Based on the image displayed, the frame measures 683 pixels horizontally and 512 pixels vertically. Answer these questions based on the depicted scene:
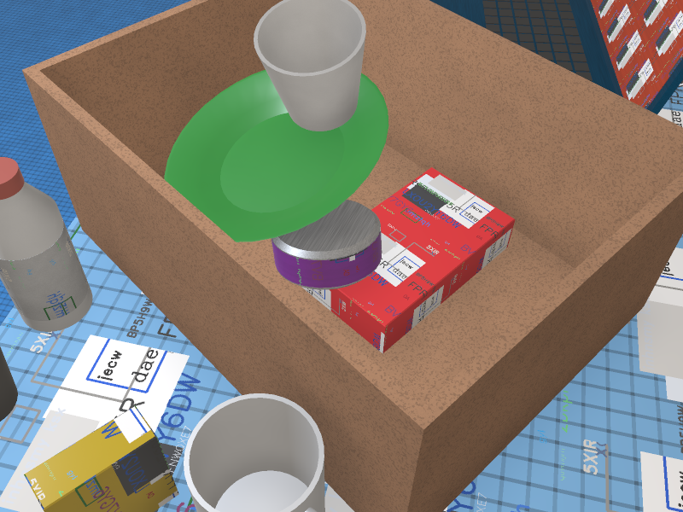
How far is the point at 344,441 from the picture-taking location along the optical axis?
421 millimetres

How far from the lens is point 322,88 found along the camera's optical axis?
0.515 meters

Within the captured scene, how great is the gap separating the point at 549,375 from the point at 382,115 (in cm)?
23.2

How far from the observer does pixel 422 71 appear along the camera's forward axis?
63.6 centimetres

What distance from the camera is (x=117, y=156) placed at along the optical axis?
1.515ft

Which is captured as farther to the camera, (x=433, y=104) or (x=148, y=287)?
(x=433, y=104)

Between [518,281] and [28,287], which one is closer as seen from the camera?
[28,287]

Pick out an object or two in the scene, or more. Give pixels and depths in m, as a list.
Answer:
- cup (312, 49): 0.574 m
- box (107, 471): 0.410 m

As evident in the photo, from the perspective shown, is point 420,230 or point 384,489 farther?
point 420,230

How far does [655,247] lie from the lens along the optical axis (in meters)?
0.483

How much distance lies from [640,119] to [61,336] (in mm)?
470

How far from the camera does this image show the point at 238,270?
405 mm

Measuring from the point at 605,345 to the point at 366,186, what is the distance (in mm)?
263

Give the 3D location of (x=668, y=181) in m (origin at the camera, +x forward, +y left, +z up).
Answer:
(0.506, -0.234, 0.053)

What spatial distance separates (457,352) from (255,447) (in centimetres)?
18.3

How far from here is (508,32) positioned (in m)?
0.861

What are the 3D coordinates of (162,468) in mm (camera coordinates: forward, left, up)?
(449, 113, -135)

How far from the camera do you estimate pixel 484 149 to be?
0.629 metres
